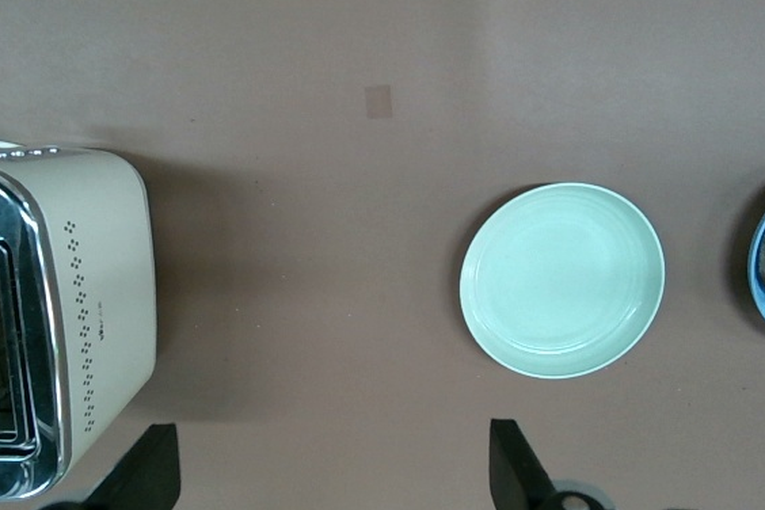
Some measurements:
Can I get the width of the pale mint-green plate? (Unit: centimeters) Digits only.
19.8
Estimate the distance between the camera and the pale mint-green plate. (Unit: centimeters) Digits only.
52.2
